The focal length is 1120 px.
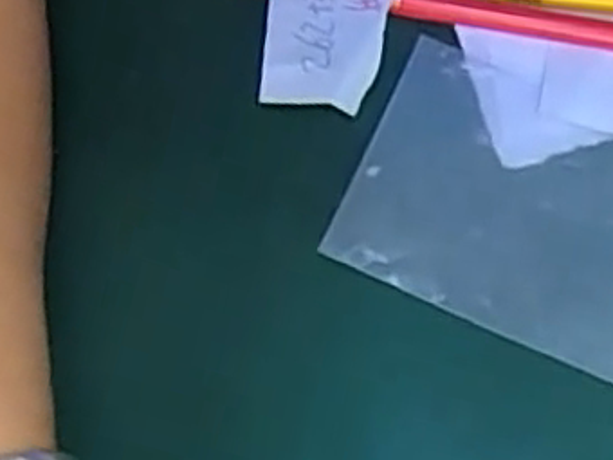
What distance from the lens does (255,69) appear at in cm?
35.4

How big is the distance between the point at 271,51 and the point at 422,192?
6.5 cm

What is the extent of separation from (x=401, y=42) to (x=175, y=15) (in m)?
0.07

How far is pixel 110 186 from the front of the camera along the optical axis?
1.086 ft

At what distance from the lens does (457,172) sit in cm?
34.4

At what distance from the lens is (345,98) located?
1.137 feet

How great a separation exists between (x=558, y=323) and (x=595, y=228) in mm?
33

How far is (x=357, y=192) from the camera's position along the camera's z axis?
0.34 meters

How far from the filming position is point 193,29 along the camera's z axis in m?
0.36

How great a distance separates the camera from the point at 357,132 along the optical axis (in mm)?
350

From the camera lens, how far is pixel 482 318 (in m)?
0.33

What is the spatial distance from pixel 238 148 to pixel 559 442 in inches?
5.09

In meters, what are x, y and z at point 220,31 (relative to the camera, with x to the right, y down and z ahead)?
(-0.027, -0.064, 0.362)

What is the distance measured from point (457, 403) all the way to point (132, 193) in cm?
11.3

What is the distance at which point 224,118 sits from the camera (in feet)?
1.14

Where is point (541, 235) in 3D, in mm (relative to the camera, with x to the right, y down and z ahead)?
(72, 2, 338)

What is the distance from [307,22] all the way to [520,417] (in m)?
0.14

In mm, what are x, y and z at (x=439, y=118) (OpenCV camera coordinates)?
(42, -35, 349)
